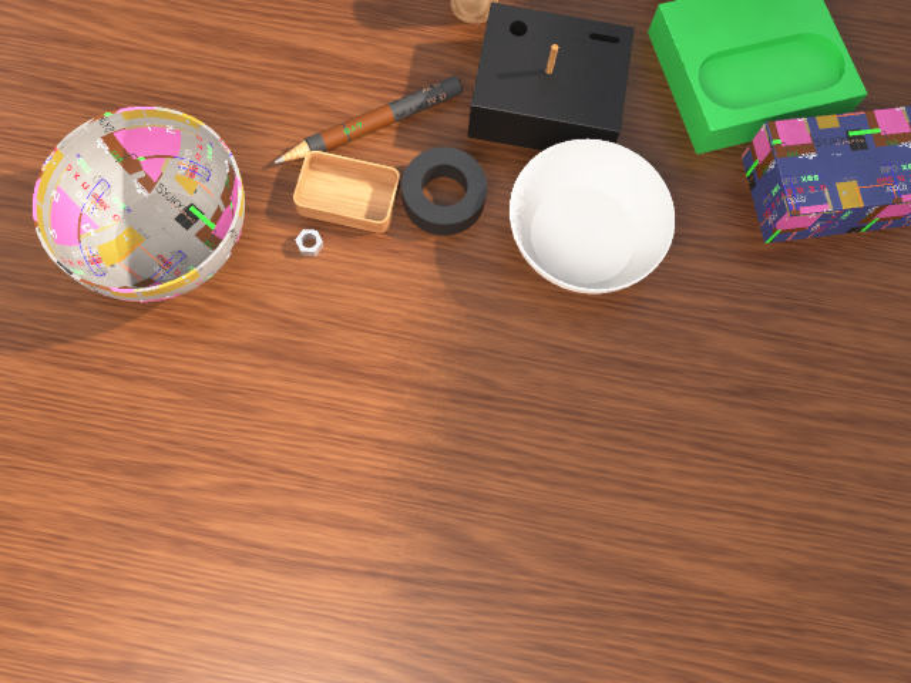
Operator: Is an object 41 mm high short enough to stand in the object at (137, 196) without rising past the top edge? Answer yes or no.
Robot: yes
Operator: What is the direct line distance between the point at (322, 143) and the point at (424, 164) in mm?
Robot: 75 mm
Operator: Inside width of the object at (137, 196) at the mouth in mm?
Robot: 123 mm
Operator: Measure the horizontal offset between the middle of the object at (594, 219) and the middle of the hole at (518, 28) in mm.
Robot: 147 mm
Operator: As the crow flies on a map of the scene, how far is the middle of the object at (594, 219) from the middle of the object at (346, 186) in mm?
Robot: 167 mm
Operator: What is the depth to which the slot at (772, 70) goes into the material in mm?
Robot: 9 mm
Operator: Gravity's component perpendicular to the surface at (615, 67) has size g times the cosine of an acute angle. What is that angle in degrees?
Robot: 0 degrees
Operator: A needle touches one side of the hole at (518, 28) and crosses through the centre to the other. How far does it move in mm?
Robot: 13 mm
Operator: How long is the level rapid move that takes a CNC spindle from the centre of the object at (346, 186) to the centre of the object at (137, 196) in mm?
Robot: 129 mm
